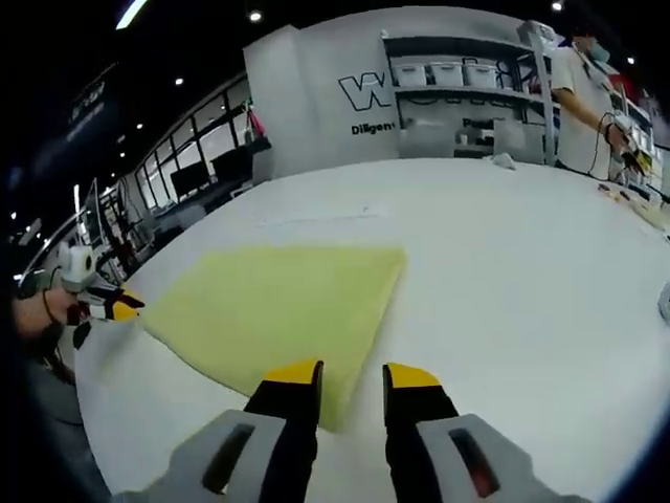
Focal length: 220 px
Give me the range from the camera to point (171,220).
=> 1.962m.
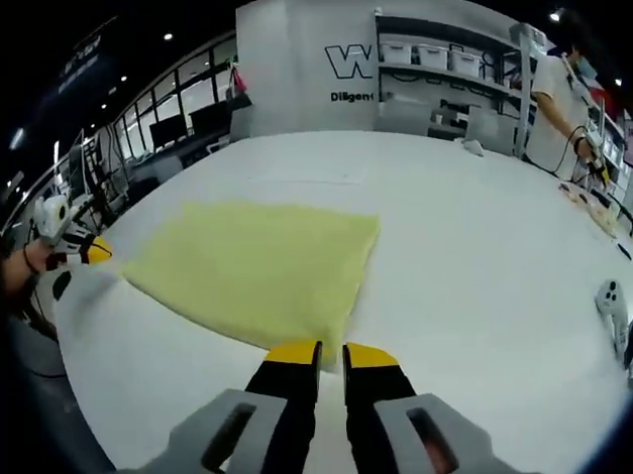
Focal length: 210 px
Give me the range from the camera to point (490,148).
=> 1.311m.
